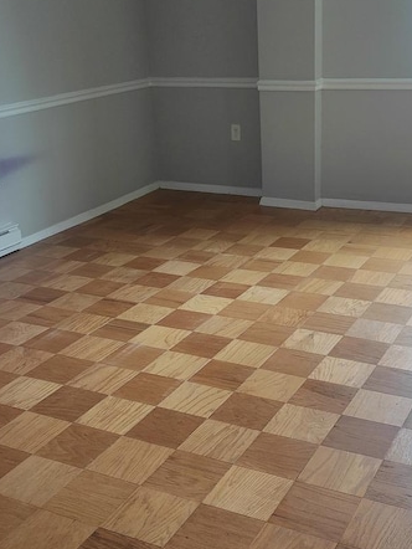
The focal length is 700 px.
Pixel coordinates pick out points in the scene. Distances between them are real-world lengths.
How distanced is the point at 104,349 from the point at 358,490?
1.38 metres

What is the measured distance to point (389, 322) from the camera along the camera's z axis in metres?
3.11

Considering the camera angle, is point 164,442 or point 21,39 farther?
point 21,39

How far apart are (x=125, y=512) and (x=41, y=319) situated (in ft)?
5.15

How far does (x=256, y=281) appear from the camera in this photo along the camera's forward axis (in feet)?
12.1

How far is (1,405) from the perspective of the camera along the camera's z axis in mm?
2640

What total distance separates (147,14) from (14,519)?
165 inches

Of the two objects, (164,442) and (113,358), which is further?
(113,358)

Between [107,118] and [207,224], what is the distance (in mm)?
1086

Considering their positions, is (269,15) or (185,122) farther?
(185,122)

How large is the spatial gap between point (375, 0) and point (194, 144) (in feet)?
5.58

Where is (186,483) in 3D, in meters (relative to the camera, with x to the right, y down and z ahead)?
(-0.06, 0.64, 2.11)

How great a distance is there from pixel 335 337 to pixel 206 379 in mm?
638

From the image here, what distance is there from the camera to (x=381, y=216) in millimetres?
4636

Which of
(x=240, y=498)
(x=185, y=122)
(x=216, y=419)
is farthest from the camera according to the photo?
(x=185, y=122)

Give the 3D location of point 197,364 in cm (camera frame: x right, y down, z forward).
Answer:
(-3, 37, 284)

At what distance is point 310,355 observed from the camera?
2.85 m

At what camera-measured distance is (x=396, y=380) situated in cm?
262

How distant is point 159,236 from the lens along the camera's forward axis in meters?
4.55

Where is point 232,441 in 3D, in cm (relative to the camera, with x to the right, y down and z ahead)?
(9, 56, 230)

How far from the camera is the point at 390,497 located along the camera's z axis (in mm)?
1985

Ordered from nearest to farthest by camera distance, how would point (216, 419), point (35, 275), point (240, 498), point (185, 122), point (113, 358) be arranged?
point (240, 498), point (216, 419), point (113, 358), point (35, 275), point (185, 122)

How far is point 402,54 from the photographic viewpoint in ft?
14.4
